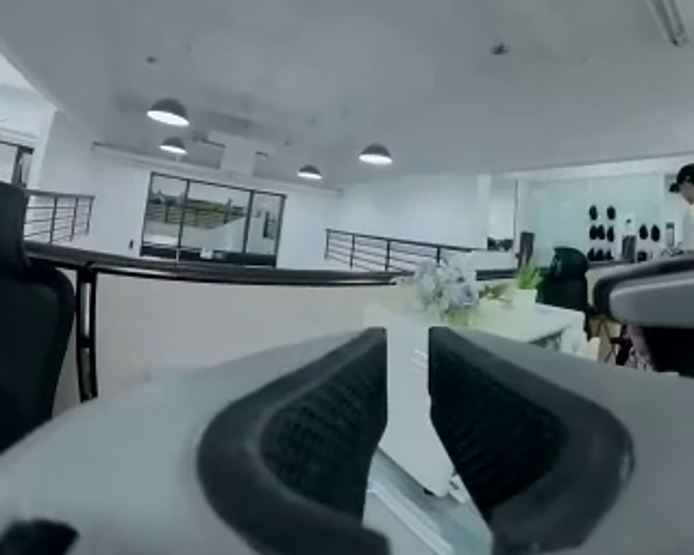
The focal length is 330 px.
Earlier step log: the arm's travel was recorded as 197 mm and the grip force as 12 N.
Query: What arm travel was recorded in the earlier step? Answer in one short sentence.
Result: The recorded arm travel was 197 mm.
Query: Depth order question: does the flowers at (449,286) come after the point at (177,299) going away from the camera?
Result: No.
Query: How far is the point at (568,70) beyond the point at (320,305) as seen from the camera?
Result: Approx. 1.83 meters.
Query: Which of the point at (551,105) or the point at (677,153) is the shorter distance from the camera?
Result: The point at (677,153).
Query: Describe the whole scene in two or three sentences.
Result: A gripper with two dark, ridged fingers fills the foreground of a bright indoor space with white walls. Behind it are a white cabinet with pale flowers and a green potted plant, black railings, and large dark-framed windows. Several domed lights hang from the ceiling, and a person in a dark cap is partly visible at the right edge.
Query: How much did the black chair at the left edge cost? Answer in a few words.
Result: Can't tell from the photo.
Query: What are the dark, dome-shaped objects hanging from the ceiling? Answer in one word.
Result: Lamps
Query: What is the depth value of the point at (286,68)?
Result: Approx. 3.91 meters.
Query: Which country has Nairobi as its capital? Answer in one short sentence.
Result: Nairobi is the capital of Kenya.
